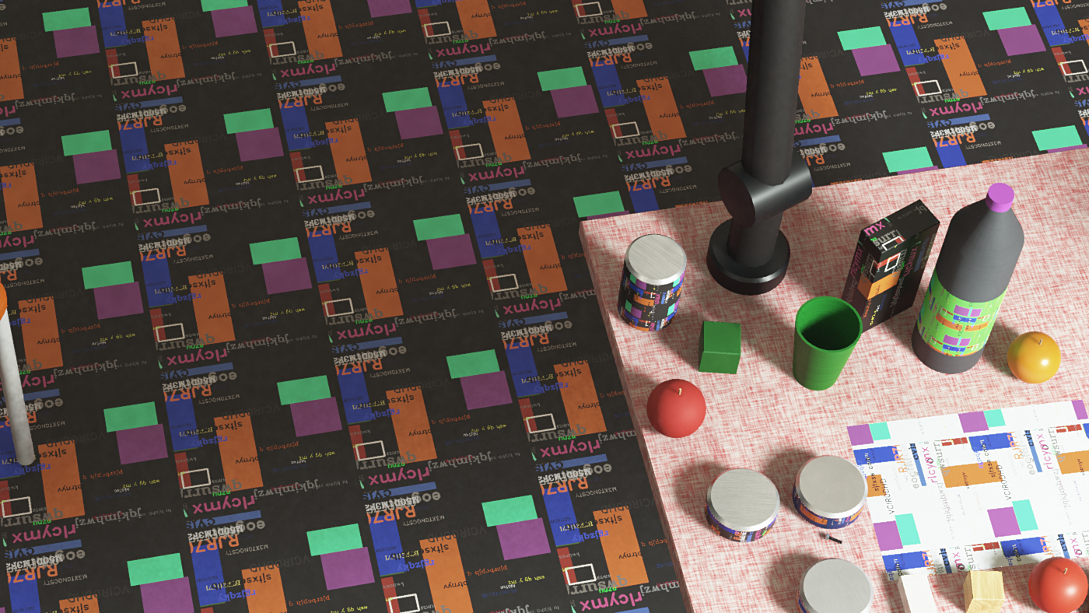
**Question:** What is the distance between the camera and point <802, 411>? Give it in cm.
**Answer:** 307 cm.

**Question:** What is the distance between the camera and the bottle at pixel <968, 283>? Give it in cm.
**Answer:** 296 cm.

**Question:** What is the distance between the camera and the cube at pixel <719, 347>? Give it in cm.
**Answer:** 306 cm.

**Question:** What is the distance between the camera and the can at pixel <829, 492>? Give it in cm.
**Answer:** 297 cm.

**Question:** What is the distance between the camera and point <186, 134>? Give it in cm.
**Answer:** 440 cm.

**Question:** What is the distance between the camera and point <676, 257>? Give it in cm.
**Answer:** 305 cm.

